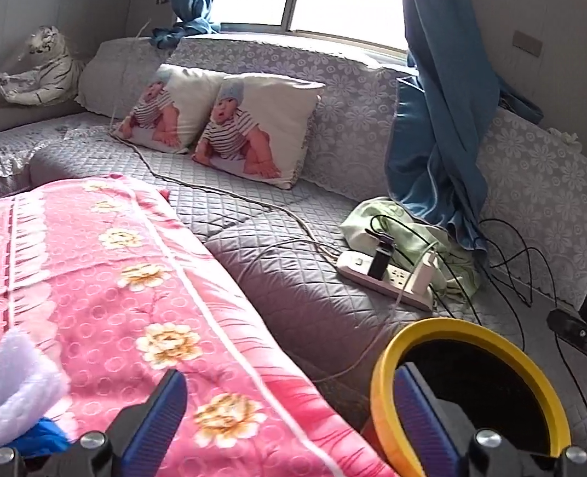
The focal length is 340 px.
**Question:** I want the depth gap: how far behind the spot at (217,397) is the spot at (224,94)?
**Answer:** Something like 90.6cm.

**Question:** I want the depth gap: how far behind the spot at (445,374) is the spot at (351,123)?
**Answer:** Something like 68.0cm.

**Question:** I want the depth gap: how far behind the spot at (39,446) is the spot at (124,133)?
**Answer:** Something like 107.0cm.

